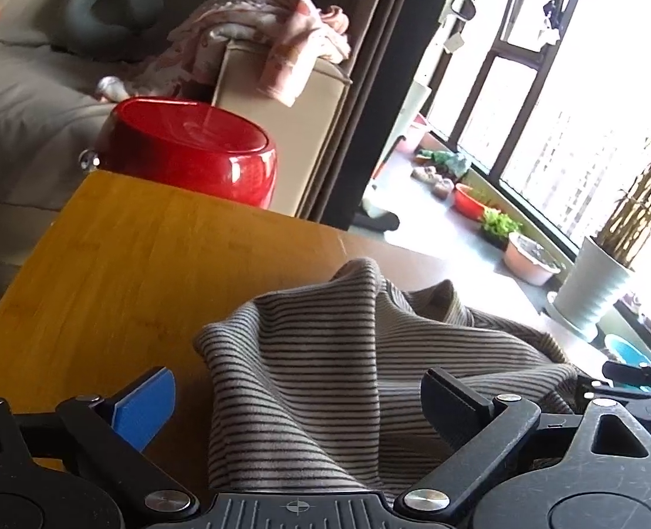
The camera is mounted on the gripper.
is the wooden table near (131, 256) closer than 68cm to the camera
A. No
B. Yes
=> B
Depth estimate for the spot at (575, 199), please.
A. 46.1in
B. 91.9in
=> B
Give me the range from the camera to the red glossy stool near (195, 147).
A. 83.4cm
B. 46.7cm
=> B
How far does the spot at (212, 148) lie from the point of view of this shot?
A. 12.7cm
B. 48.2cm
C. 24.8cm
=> B
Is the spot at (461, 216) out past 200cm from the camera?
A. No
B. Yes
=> B
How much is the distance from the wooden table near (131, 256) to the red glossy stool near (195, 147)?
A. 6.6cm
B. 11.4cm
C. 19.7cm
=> C
